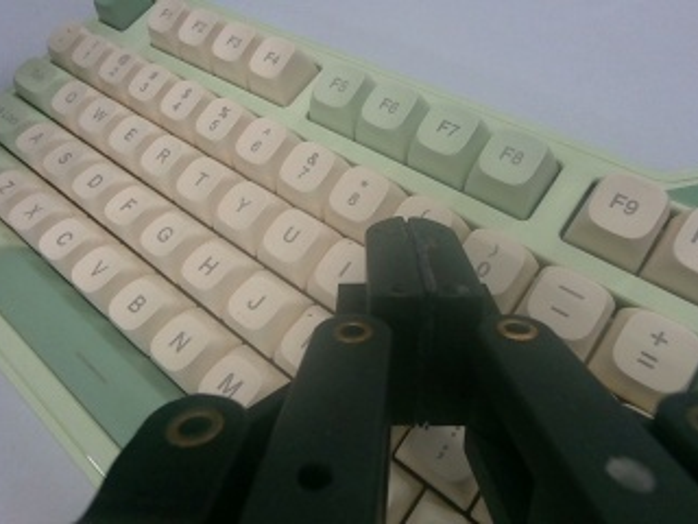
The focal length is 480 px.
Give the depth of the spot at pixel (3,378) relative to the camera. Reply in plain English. The z-distance from the camera to the spot at pixel (3,378) is 159 millimetres.
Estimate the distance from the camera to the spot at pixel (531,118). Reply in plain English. The camera sees the spot at pixel (531,118) at a depth of 170 millimetres.
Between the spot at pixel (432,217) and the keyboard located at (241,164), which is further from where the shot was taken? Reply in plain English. From the camera's viewpoint, the farther of the keyboard located at (241,164) and the spot at pixel (432,217) is the keyboard located at (241,164).
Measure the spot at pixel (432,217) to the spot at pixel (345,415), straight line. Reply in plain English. The spot at pixel (432,217) and the spot at pixel (345,415) sit about 67 millimetres from each other.
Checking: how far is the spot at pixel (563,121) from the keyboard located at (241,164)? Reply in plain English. In the real scene, the spot at pixel (563,121) and the keyboard located at (241,164) are separated by 114 millimetres, point to point.
